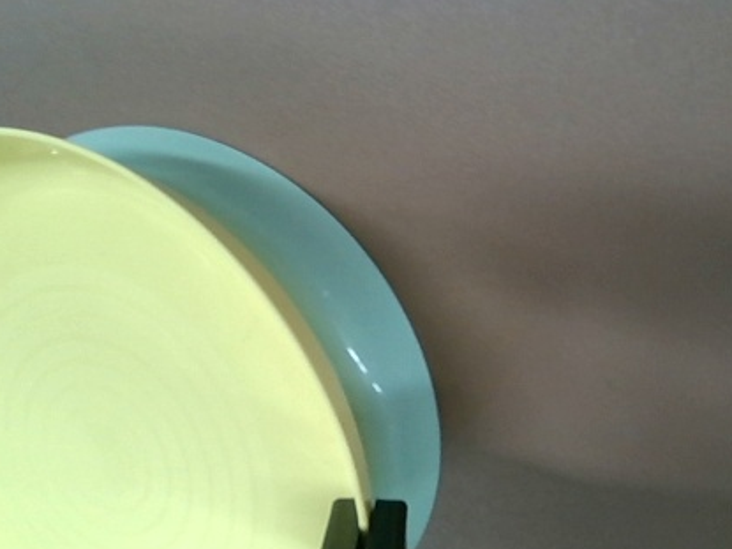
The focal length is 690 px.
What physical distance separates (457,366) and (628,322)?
4.8 centimetres

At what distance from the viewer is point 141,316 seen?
179mm

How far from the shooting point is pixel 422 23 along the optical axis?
0.542ft

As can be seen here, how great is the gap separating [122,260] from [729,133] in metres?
0.147

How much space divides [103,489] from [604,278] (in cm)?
15.4

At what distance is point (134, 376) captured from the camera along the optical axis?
0.187 meters

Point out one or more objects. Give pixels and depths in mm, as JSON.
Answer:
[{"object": "yellow plate", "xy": [80, 398], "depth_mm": 196}, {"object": "green plate", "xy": [362, 327], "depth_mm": 189}]

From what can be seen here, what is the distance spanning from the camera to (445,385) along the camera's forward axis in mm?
192

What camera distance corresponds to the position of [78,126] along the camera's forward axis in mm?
213

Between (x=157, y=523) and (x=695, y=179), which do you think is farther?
(x=157, y=523)

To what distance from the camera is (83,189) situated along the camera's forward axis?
172 millimetres

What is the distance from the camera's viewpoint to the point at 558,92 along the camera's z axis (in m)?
0.158

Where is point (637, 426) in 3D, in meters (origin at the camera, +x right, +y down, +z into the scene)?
(0.072, 0.040, 0.175)

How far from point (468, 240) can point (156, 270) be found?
0.258ft

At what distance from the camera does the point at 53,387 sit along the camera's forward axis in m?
0.199

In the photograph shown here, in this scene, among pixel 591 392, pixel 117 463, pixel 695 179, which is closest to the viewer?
pixel 695 179

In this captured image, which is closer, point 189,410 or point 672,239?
point 672,239

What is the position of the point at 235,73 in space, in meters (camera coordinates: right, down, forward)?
(-0.035, -0.054, 0.188)
